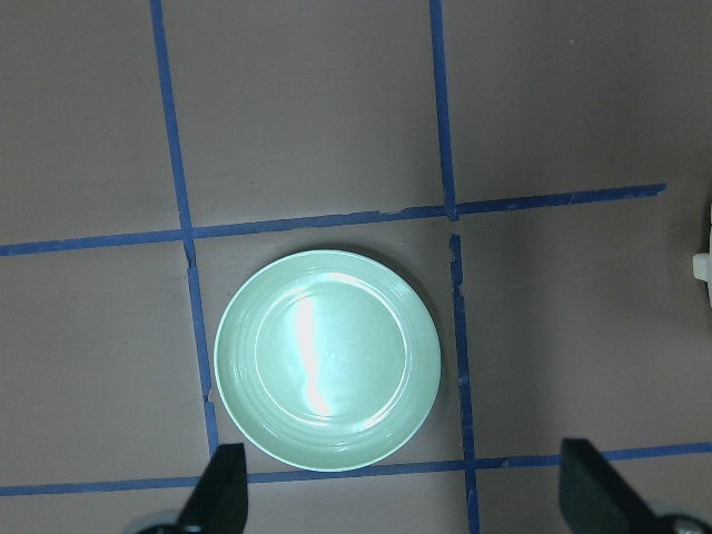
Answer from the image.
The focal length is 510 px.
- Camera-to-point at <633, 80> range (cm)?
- about 44.1 centimetres
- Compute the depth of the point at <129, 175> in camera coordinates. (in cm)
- about 47.0 centimetres
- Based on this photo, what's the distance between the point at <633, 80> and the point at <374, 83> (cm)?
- about 22.3 centimetres
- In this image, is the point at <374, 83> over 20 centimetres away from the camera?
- yes
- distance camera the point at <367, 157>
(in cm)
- about 45.9 centimetres
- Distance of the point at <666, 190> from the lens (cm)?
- about 45.1 centimetres
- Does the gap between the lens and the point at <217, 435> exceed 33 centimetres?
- yes
